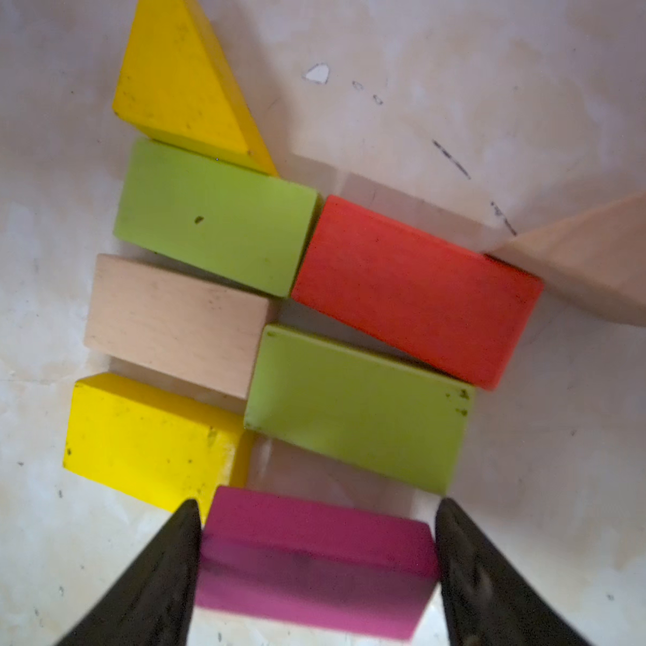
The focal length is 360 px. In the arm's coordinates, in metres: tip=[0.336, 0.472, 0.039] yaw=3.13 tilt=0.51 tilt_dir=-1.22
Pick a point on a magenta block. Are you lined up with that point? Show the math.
Magenta block: pixel (299, 561)
Going straight down, the gripper lands at: (312, 525)
Offset right in the picture: about -0.001 m
Offset up in the picture: about -0.004 m
Picture right, in the arm's axes = (cos(yaw), sin(yaw)) = (cos(3.13), sin(3.13)) = (-1.000, 0.012)
Picture up, in the arm's axes = (-sin(yaw), cos(yaw)) = (-0.012, -1.000)
Move = offset right * picture right + offset up * picture up = -0.001 * (-1.000, 0.012) + (-0.004) * (-0.012, -1.000) = (0.001, 0.004) m
Target = tip + move = (0.336, 0.472) + (0.001, 0.004) = (0.337, 0.476) m
Length of the move = sqrt(0.001^2 + 0.004^2) = 0.004 m
Lined up (within 0.02 m)? 0.004 < 0.02, so yes
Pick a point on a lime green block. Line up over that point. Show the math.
Lime green block: pixel (338, 400)
Going straight down, the gripper lands at: (312, 525)
Offset right in the picture: about 0.006 m
Offset up in the picture: about 0.029 m
Picture right, in the arm's axes = (cos(yaw), sin(yaw)) = (cos(3.13), sin(3.13)) = (-1.000, 0.012)
Picture up, in the arm's axes = (-sin(yaw), cos(yaw)) = (-0.012, -1.000)
Move = offset right * picture right + offset up * picture up = 0.006 * (-1.000, 0.012) + 0.029 * (-0.012, -1.000) = (-0.006, -0.029) m
Target = tip + move = (0.336, 0.472) + (-0.006, -0.029) = (0.330, 0.443) m
Length of the move = sqrt((-0.006)^2 + (-0.029)^2) = 0.030 m
Lined up before moving (within 0.02 m)? 0.030 >= 0.02, so no
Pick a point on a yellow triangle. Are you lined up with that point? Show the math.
Yellow triangle: pixel (177, 95)
Going straight down, the gripper lands at: (312, 525)
Offset right in the picture: about -0.035 m
Offset up in the picture: about 0.105 m
Picture right, in the arm's axes = (cos(yaw), sin(yaw)) = (cos(3.13), sin(3.13)) = (-1.000, 0.012)
Picture up, in the arm's axes = (-sin(yaw), cos(yaw)) = (-0.012, -1.000)
Move = offset right * picture right + offset up * picture up = -0.035 * (-1.000, 0.012) + 0.105 * (-0.012, -1.000) = (0.034, -0.105) m
Target = tip + move = (0.336, 0.472) + (0.034, -0.105) = (0.370, 0.367) m
Length of the move = sqrt(0.034^2 + (-0.105)^2) = 0.110 m
Lined up (within 0.02 m)? 0.110 >= 0.02, so no
